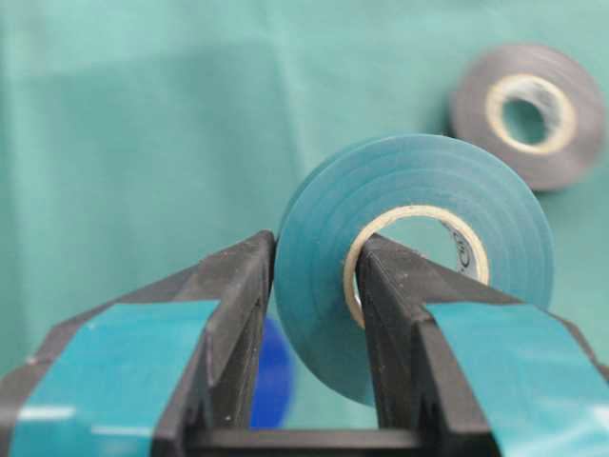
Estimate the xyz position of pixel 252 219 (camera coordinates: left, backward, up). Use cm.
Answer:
(2.0, -28.7, 0.3)

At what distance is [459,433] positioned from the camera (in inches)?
2.62

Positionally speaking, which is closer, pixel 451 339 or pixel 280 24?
pixel 451 339

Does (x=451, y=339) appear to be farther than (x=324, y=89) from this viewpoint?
No

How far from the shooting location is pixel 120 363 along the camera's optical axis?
0.258 ft

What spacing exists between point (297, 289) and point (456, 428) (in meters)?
0.08

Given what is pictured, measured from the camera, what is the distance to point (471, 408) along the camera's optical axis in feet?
0.23

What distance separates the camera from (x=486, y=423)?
6.7 cm

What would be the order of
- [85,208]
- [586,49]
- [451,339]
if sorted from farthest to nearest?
1. [586,49]
2. [85,208]
3. [451,339]

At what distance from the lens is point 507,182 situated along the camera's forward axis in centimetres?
13.9

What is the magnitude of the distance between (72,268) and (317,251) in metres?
0.17

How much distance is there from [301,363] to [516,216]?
0.15 m

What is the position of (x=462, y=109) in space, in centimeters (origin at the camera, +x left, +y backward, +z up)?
(-8.0, -28.8, 5.5)

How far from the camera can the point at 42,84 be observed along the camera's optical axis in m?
0.30

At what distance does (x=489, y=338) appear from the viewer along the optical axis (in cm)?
8.2

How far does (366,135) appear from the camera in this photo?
29.7cm

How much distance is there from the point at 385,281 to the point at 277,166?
7.47 inches

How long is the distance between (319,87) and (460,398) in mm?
248

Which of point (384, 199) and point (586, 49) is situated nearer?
point (384, 199)

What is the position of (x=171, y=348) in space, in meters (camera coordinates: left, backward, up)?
(0.017, -0.084, -0.017)

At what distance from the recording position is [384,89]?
30.3cm

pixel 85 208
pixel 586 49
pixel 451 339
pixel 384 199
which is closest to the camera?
pixel 451 339

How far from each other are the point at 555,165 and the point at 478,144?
0.04 m
